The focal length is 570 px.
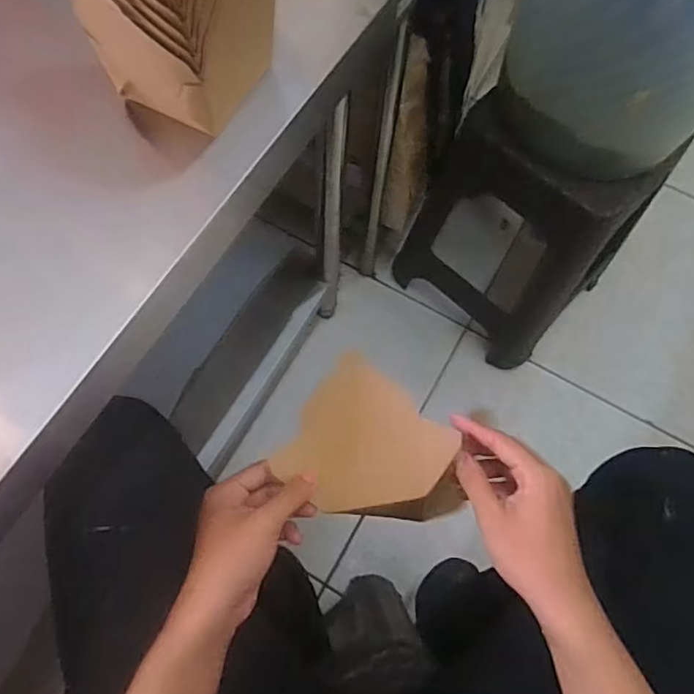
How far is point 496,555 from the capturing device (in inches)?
16.79

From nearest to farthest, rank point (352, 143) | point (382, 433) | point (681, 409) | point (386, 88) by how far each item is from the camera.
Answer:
point (382, 433) → point (386, 88) → point (352, 143) → point (681, 409)

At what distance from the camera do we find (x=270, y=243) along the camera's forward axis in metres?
1.033

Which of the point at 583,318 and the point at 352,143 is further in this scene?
the point at 583,318

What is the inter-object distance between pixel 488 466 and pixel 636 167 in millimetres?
512

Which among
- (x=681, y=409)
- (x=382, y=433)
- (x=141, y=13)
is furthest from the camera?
(x=681, y=409)

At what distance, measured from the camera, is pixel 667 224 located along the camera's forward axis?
4.323 feet

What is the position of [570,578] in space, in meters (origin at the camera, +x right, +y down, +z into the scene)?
(0.155, 0.161, 0.404)

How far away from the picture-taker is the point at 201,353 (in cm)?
100.0

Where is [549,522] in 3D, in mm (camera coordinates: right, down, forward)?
(145, 125, 415)

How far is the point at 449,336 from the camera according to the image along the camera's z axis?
1231 millimetres

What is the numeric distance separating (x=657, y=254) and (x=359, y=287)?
28.00 inches

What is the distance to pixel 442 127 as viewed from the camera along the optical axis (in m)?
0.958

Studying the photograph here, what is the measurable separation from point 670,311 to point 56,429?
4.486 feet

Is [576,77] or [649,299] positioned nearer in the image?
[576,77]

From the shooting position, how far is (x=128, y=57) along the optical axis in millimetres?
387

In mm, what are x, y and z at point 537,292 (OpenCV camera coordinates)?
(343, -99, 1029)

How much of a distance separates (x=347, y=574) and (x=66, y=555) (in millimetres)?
672

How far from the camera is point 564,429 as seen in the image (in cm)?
120.5

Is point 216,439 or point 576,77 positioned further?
point 216,439

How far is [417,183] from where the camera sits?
1.028 meters

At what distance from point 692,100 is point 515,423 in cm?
70.0

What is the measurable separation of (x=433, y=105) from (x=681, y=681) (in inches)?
31.90
